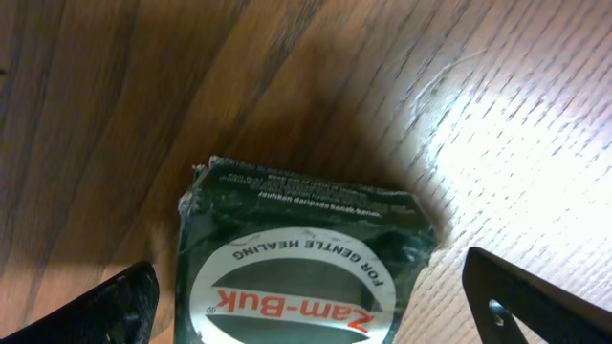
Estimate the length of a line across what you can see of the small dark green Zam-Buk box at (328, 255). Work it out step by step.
Actual size ≈ 6.5 cm
Endpoints: (177, 249), (427, 259)
Size in pixels = √((427 − 177)² + (259 − 249)²) = 250 px
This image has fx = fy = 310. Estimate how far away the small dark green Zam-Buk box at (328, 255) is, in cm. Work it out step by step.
Depth = focal length × actual size / size in pixels = 310 × 6.5 / 250 = 8.1 cm
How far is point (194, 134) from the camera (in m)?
0.091
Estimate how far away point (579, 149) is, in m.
0.093
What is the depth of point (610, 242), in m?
0.106
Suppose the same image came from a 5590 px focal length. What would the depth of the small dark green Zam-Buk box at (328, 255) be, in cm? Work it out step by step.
Depth = focal length × actual size / size in pixels = 5590 × 6.5 / 250 = 145.3 cm
